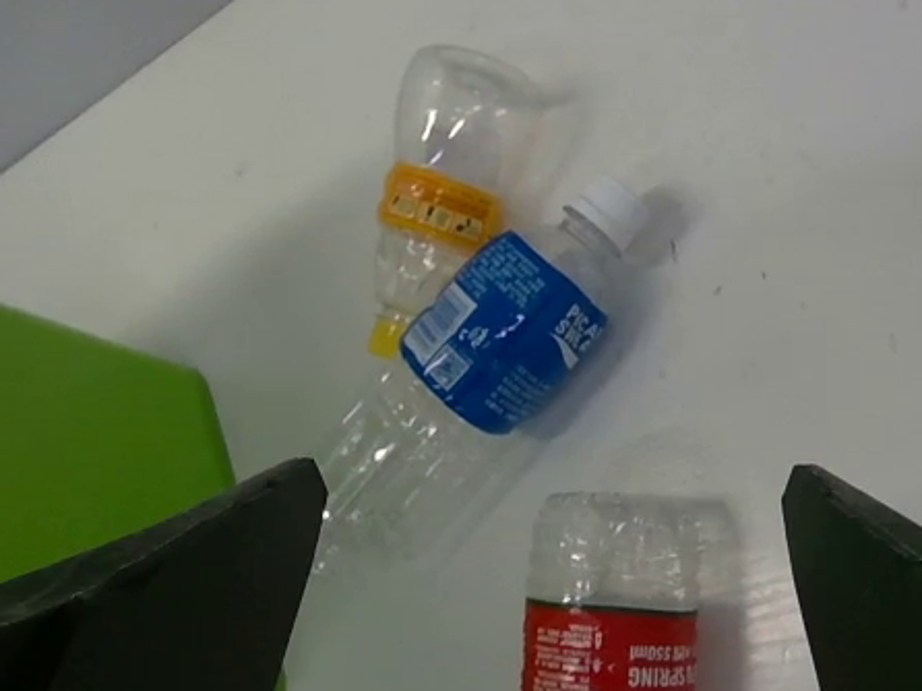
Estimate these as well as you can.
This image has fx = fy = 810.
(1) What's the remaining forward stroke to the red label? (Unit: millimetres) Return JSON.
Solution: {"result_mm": 15}
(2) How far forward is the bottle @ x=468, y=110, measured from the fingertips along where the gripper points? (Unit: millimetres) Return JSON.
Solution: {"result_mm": 268}
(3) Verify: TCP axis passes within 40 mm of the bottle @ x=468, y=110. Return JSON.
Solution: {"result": false}
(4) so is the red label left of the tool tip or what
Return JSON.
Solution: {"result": false}
